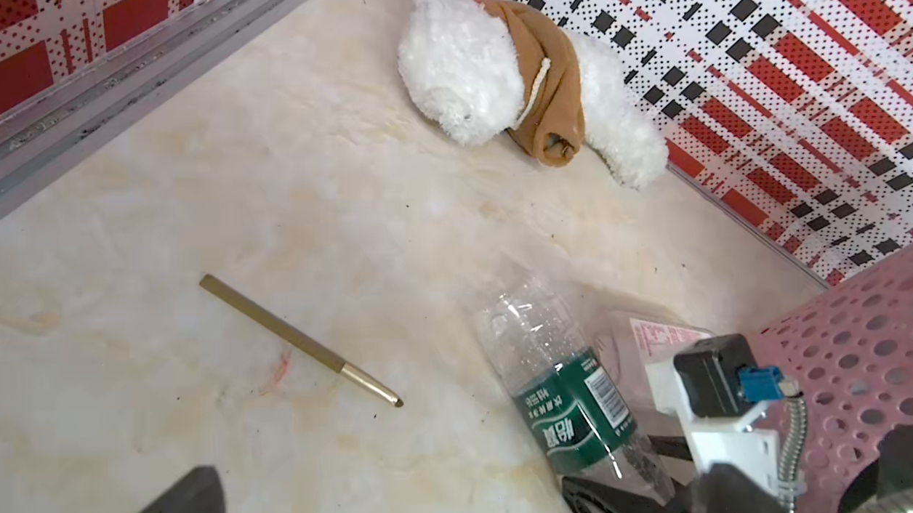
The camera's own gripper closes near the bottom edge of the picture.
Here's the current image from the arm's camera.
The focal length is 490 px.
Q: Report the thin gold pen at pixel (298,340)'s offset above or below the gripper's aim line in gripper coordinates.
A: 4.6 in down
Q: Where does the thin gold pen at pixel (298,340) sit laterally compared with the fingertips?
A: 4.0 in to the left
